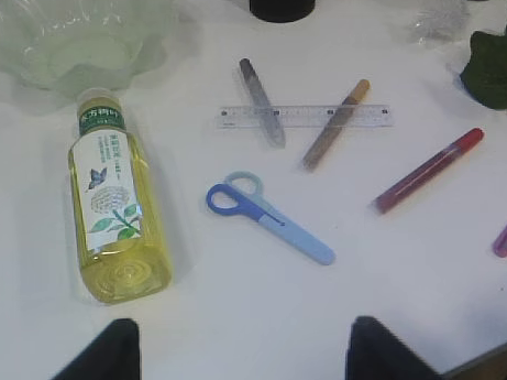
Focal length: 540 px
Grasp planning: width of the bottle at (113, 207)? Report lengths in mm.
59 millimetres
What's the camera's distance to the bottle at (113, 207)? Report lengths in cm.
38.7 centimetres
